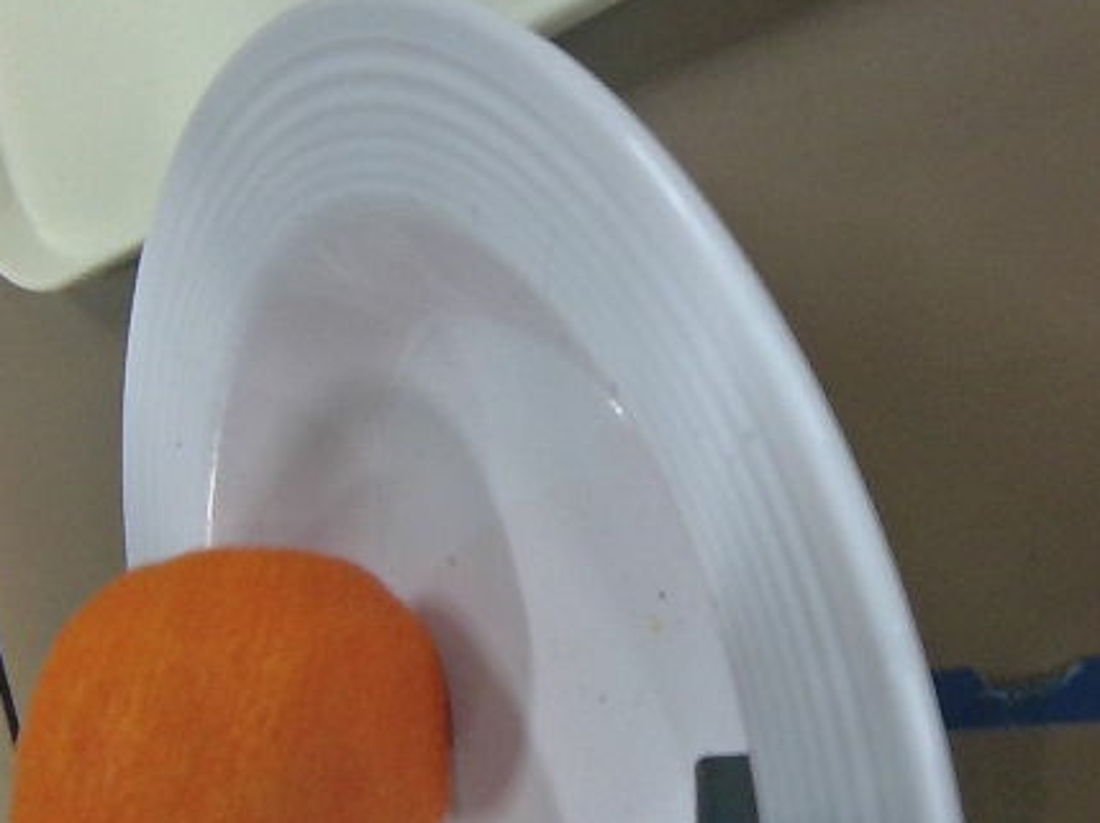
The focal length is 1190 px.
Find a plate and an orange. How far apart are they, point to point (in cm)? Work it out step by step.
Plate: pixel (457, 344), depth ≈ 19.1 cm
Orange: pixel (229, 801), depth ≈ 17.7 cm
Gap in the image plane ≈ 7.6 cm
Depth gap = 19.1 - 17.7 = 1.4 cm
Straight-line distance = √(gap in the image plane² + depth gap²) = √(7.6² + 1.4²) = 7.7 cm
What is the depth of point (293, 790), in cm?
18.4
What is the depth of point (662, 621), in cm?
17.5
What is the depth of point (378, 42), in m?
0.16
